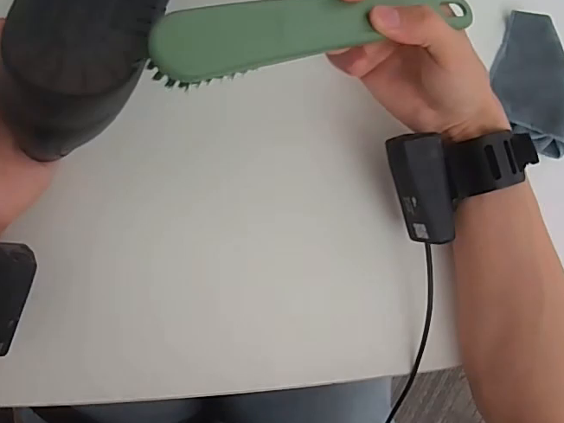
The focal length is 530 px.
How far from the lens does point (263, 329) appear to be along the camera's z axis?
35.4 centimetres

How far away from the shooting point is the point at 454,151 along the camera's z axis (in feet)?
1.075

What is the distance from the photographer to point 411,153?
0.317 metres

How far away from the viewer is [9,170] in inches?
10.67

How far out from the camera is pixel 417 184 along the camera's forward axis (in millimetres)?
320

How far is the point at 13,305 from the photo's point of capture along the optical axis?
260 millimetres

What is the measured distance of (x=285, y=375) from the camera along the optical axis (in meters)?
0.349

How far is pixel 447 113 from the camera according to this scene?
0.316 meters

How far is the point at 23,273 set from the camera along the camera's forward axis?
0.848 feet
